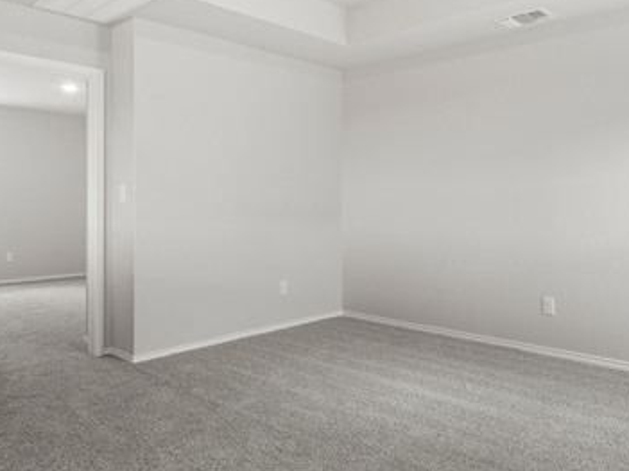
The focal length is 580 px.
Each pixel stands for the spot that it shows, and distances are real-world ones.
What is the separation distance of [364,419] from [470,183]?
2211 mm

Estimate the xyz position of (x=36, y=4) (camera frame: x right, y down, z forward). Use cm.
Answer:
(-168, -141, 349)

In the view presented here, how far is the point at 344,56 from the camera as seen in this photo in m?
4.73

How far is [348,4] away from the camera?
169 inches

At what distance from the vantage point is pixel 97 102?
3.97m

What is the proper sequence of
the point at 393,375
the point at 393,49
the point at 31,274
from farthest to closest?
the point at 31,274 > the point at 393,49 > the point at 393,375

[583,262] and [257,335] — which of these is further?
[257,335]

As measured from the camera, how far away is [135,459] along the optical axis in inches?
96.9

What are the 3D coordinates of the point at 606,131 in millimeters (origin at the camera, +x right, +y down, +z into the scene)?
(1901, -678, 3642)

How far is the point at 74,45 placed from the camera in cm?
382

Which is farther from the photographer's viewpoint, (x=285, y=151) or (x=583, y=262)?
(x=285, y=151)

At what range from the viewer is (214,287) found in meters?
4.35

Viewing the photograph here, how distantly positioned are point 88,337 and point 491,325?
288cm

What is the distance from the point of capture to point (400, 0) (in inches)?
157

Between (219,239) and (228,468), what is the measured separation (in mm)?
2224

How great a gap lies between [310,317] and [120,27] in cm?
276

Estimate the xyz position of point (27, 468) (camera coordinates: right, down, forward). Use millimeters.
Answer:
(-1130, 915, 2399)

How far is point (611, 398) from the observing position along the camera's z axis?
3.12 m

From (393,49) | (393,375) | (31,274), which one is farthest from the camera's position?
(31,274)

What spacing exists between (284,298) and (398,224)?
3.76 ft

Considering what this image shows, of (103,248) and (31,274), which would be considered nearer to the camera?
(103,248)

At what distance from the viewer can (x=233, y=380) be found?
3474mm

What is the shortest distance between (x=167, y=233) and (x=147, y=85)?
1.02m
